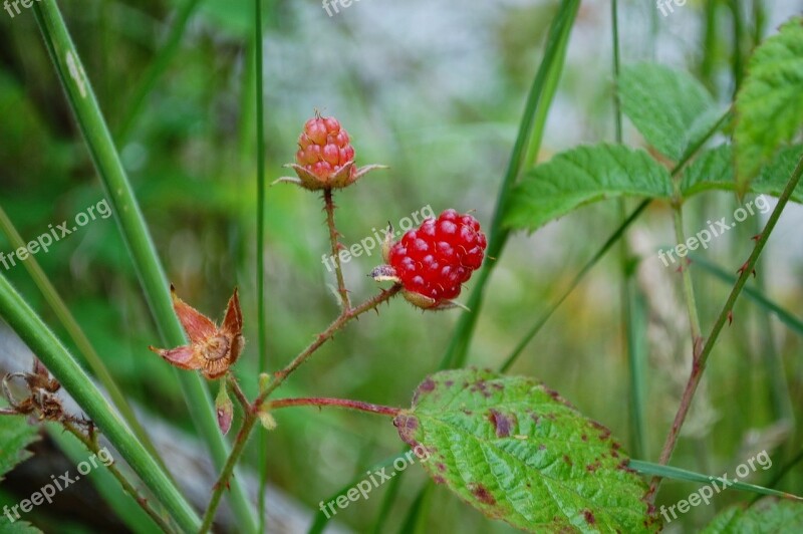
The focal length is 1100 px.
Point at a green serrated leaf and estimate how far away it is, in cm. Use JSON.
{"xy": [584, 182], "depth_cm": 24.1}
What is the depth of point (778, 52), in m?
0.18
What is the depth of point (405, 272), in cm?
19.9
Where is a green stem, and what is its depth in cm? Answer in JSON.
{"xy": [687, 282], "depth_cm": 21.4}
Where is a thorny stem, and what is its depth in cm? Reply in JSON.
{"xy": [333, 404], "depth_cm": 19.1}
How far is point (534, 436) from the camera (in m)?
0.20
